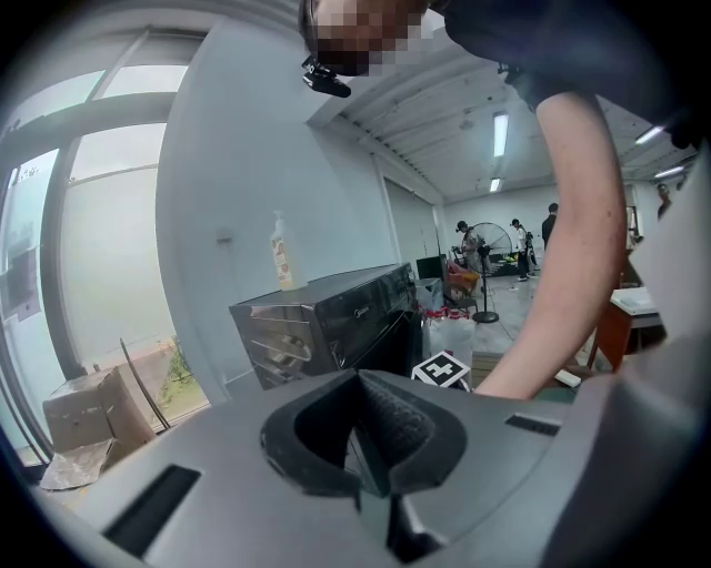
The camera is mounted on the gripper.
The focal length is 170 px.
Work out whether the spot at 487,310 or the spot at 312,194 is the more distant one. The spot at 487,310.
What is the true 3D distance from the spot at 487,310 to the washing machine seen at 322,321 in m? 3.31 m.
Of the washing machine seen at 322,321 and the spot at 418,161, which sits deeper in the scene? The spot at 418,161.
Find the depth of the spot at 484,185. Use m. 3.52 m.
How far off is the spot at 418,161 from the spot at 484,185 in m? 2.31 m.
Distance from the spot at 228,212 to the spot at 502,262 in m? 6.10 m.
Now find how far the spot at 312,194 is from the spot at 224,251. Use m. 0.92 m.
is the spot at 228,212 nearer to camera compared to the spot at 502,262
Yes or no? Yes.
